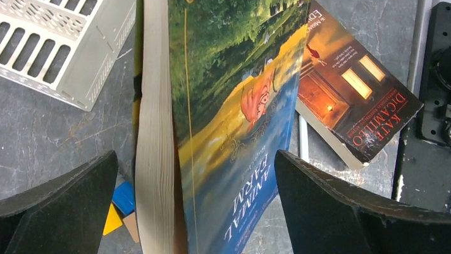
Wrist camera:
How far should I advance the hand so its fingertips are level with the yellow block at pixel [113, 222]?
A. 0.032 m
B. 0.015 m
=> A
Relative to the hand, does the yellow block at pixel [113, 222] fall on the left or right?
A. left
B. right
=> A
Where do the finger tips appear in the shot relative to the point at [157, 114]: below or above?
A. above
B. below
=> B
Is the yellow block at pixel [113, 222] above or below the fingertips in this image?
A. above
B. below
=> B
